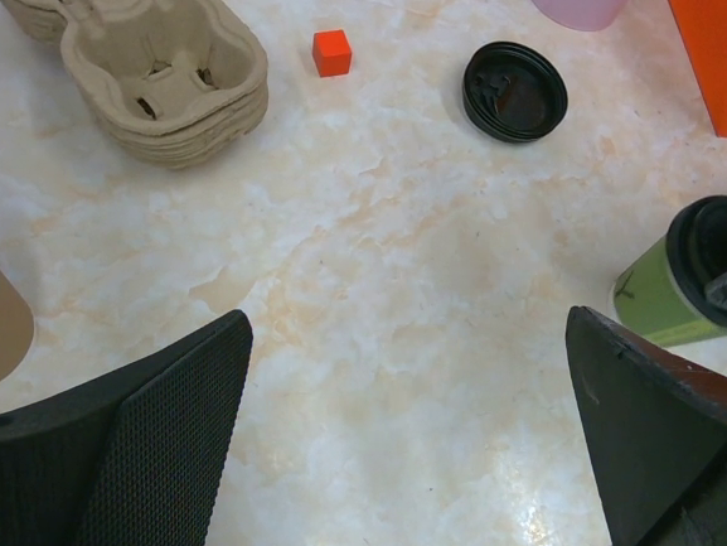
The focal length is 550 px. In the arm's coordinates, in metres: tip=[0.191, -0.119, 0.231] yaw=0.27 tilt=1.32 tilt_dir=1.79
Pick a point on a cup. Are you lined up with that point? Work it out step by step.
Cup: at (723, 230)
Going straight down, the gripper lands at: (333, 427)
Gap right in the image ≈ 0.219 m
Gap up in the image ≈ 0.106 m
Image right, in the arm's axes = (cos(yaw), sin(yaw)) = (cos(0.27), sin(0.27)) = (0.964, 0.267)
Image up, in the arm's axes = (-sin(yaw), cos(yaw)) = (-0.267, 0.964)
Move = gap right · image right + gap up · image up = 0.219 · (0.964, 0.267) + 0.106 · (-0.267, 0.964) = (0.183, 0.161) m
Goal = tip + move = (0.191, -0.119) + (0.183, 0.161) = (0.374, 0.042) m
Distance to move = √(0.183² + 0.161²) = 0.244 m
Lined up (within 0.02 m)? 0.244 ≥ 0.02, so no
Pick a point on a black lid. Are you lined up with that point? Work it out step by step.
Black lid: at (512, 82)
Going straight down, the gripper lands at: (333, 427)
Gap right in the image ≈ 0.135 m
Gap up in the image ≈ 0.288 m
Image right, in the arm's axes = (cos(yaw), sin(yaw)) = (cos(0.27), sin(0.27)) = (0.964, 0.267)
Image up, in the arm's axes = (-sin(yaw), cos(yaw)) = (-0.267, 0.964)
Move = gap right · image right + gap up · image up = 0.135 · (0.964, 0.267) + 0.288 · (-0.267, 0.964) = (0.053, 0.314) m
Goal = tip + move = (0.191, -0.119) + (0.053, 0.314) = (0.244, 0.195) m
Distance to move = √(0.053² + 0.314²) = 0.318 m
Lined up (within 0.02 m)? 0.318 ≥ 0.02, so no
